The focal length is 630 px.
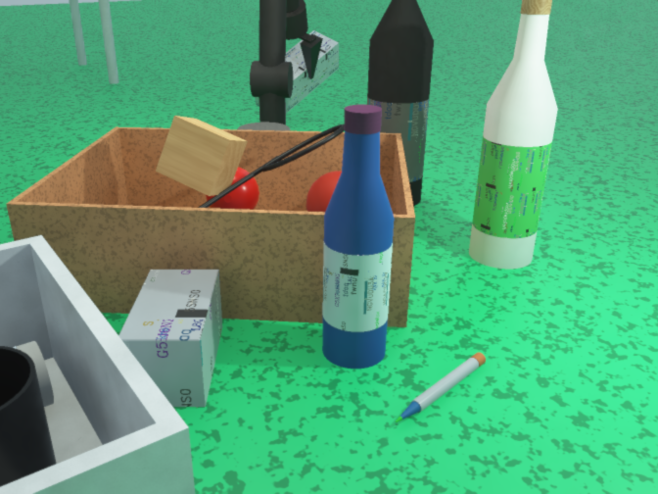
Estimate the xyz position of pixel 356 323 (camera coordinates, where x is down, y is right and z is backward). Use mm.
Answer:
(68, 24, -558)

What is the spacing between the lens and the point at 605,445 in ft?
1.631

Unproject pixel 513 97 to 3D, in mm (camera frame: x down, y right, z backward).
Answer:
(-161, 199, -692)

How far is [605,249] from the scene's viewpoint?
0.821m

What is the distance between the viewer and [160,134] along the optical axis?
87.6cm

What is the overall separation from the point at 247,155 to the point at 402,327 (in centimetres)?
37.0

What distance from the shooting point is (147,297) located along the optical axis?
55.5cm

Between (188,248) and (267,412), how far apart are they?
18.9 cm

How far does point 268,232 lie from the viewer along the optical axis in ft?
1.994

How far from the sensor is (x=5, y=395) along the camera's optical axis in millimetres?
459

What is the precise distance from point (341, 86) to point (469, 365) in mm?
1321

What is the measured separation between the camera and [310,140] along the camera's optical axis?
78.3cm

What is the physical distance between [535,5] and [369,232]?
0.330m

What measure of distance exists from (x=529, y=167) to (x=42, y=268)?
0.512 metres

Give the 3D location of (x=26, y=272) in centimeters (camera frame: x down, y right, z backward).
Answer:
(2.2, -26.2, -53.6)

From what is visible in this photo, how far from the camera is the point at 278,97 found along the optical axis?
1084mm

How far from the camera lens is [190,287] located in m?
0.572

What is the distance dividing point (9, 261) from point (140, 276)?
0.139 m
